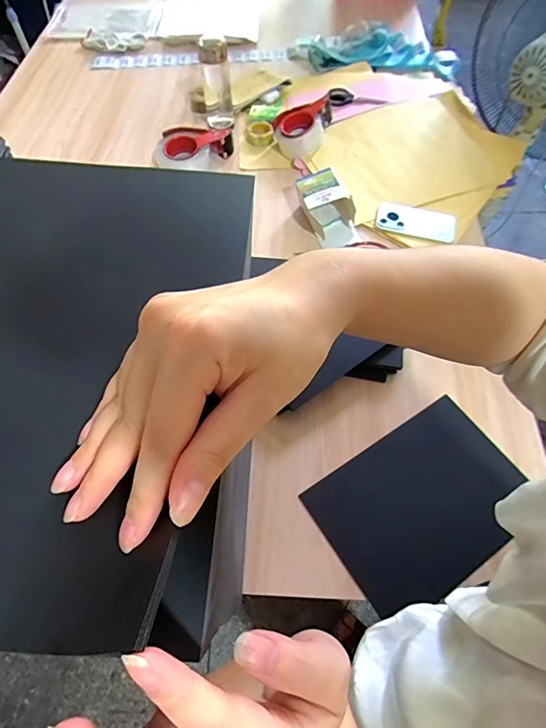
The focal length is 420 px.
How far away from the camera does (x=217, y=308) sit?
0.166 metres

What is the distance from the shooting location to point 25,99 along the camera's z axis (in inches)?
45.58

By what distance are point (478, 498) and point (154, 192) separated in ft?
1.916

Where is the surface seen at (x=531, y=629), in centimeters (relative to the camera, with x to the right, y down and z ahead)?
(18.1, 18.6, 29.5)

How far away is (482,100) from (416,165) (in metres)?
0.312

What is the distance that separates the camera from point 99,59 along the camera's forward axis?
1.297m

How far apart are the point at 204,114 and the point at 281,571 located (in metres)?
1.114

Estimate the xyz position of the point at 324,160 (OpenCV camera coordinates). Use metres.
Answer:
(0.117, -0.461, 0.956)

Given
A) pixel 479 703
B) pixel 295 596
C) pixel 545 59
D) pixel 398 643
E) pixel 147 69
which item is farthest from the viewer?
pixel 147 69

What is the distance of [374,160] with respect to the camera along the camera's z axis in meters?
0.965

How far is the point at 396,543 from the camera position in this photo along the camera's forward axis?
0.593 metres

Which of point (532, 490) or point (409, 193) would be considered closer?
point (532, 490)

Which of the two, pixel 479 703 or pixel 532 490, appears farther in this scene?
pixel 532 490

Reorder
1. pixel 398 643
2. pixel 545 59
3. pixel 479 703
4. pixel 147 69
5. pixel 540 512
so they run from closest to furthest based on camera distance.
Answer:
pixel 479 703
pixel 540 512
pixel 398 643
pixel 545 59
pixel 147 69

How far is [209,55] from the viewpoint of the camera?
957mm

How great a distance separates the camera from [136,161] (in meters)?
1.085

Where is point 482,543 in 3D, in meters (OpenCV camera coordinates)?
(0.289, 0.248, 0.582)

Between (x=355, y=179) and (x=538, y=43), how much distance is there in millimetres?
433

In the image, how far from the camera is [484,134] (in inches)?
40.11

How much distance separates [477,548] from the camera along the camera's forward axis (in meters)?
0.580

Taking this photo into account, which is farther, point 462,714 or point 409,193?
point 409,193

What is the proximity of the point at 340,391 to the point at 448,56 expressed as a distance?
1.171 meters

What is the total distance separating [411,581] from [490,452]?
0.746 ft
